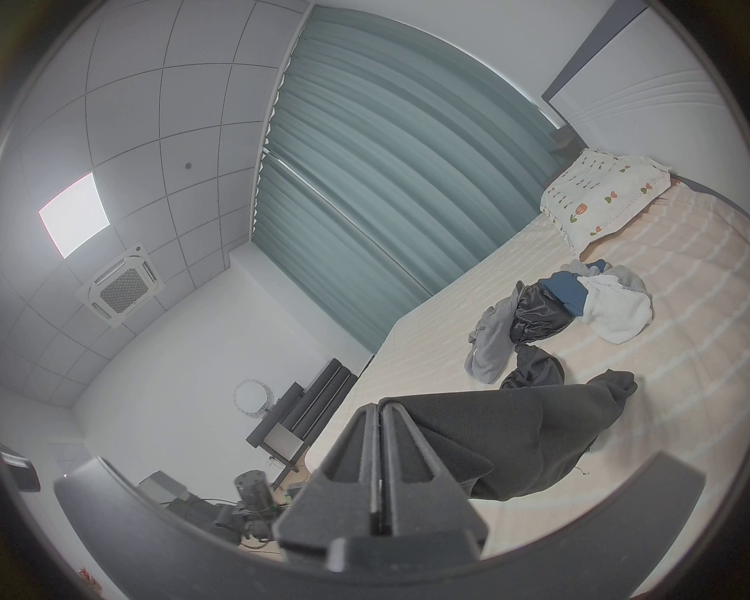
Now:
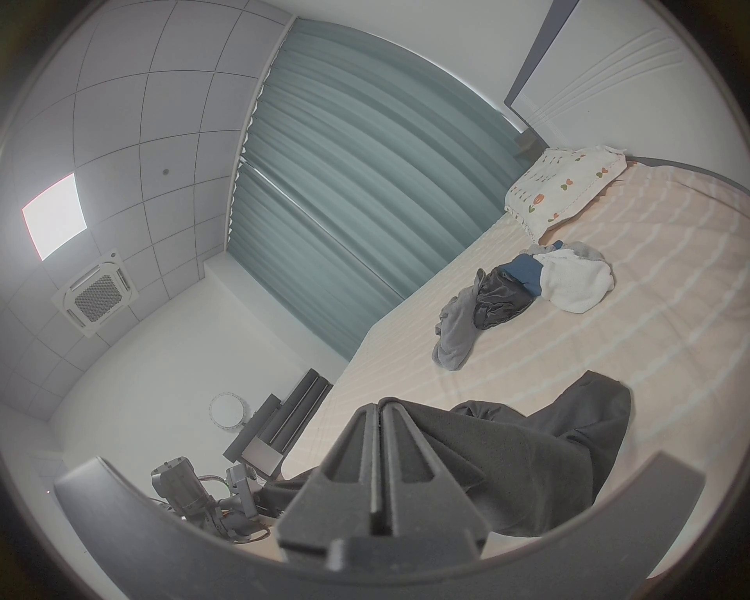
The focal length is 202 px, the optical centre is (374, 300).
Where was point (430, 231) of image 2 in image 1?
[460, 226]
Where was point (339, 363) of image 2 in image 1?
[362, 354]
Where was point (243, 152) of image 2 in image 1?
[266, 143]
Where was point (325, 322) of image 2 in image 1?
[349, 313]
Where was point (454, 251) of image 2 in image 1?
[485, 248]
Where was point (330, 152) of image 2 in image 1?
[356, 143]
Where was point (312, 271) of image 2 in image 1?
[338, 263]
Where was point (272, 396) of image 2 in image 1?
[295, 384]
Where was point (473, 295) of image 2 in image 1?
[512, 310]
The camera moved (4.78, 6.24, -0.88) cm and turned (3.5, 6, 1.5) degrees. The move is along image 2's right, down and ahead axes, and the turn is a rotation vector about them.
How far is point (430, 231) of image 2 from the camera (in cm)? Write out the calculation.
In image 1: (460, 226)
Lens distortion: small
Without the rotation = (460, 226) rotated by (-3.5, -6, -1.5) degrees = (433, 240)
Shift in y = 240 − 231 = 9 px, too small to triangulate
Depth by eye ≈ 158.3 cm
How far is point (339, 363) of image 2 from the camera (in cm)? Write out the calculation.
In image 1: (362, 354)
Lens distortion: small
Without the rotation = (362, 354) rotated by (-3.5, -6, -1.5) degrees = (342, 369)
Shift in y = 369 − 363 = 6 px, too small to triangulate
Depth by eye ≈ 306.9 cm
